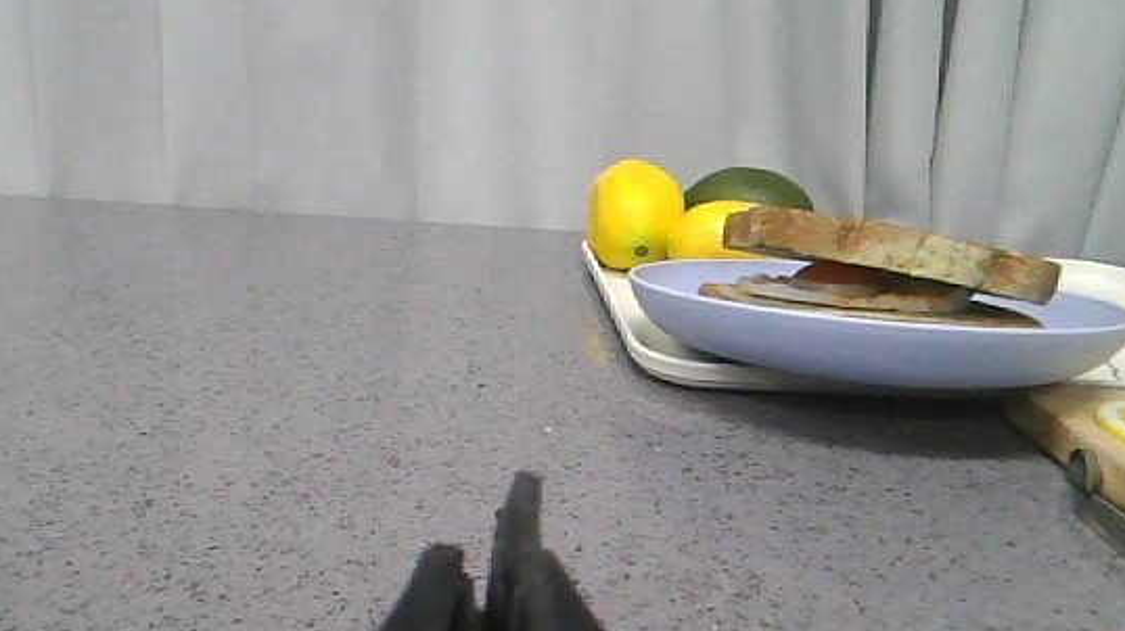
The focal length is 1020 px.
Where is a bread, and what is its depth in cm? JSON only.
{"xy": [774, 230], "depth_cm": 43.3}
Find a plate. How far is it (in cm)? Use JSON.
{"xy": [806, 341], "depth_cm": 39.7}
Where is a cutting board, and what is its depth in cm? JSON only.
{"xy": [1057, 414], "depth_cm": 41.6}
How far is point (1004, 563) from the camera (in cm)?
33.0
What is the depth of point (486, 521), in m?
0.335
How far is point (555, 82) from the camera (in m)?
0.745
